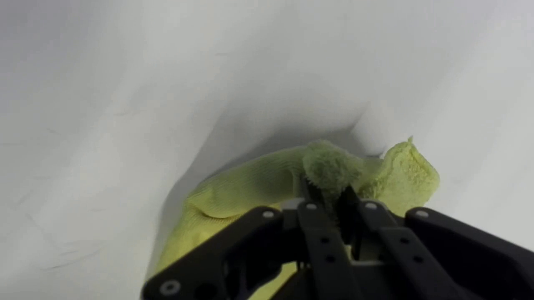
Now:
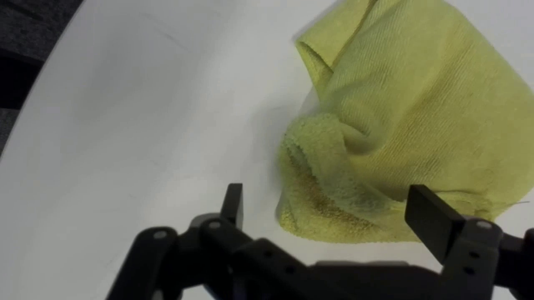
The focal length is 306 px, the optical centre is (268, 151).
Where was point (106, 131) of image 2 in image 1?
[18, 52]
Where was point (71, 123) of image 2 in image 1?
out of view
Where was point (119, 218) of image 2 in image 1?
[32, 154]
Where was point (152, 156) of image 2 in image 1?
[77, 88]
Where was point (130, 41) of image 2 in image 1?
out of view
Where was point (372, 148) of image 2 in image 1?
moved
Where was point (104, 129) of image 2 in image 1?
[16, 49]
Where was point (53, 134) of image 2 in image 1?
out of view
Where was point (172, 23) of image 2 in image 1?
out of view
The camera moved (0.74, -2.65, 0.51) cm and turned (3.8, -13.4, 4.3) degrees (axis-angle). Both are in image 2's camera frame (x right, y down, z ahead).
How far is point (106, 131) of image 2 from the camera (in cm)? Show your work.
In image 1: (18, 52)
Lens distortion: small
Without the rotation = (18, 52) rotated by (-3.8, 13.4, -4.3) degrees = (118, 100)
Shift in y = 100 − 131 = -31 px
Pixels from centre = 100 − 151 = -51 px
Depth = (focal length × move down − pixels from centre × move ahead) / shift = (306 × (-2.65) − (-51) × 0.51) / (-31) = (-810.9 − (-26.01)) / (-31) = -784.89 / (-31) = 25.3 cm
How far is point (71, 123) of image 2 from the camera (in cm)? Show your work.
In image 1: out of view, so can't triangulate
Depth by eye ≈ 25.0 cm
